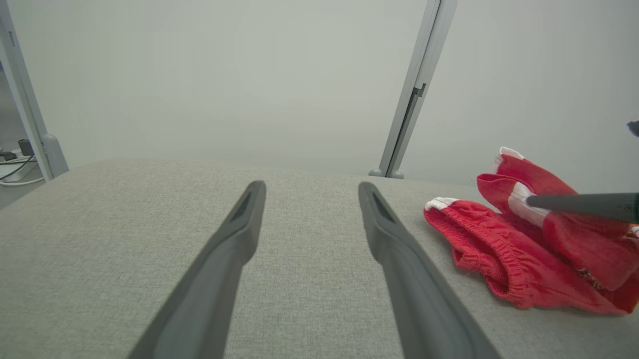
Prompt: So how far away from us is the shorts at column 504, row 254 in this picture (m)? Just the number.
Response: 0.228

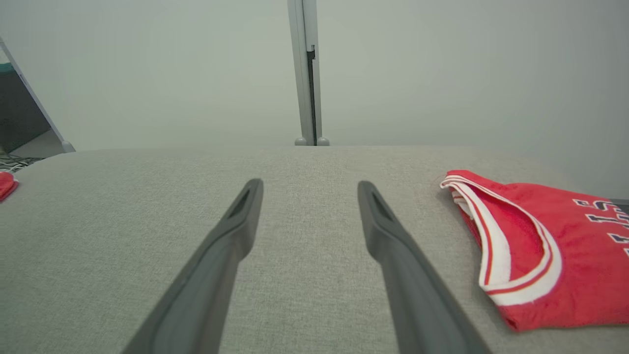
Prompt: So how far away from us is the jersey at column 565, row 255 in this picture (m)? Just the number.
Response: 0.201

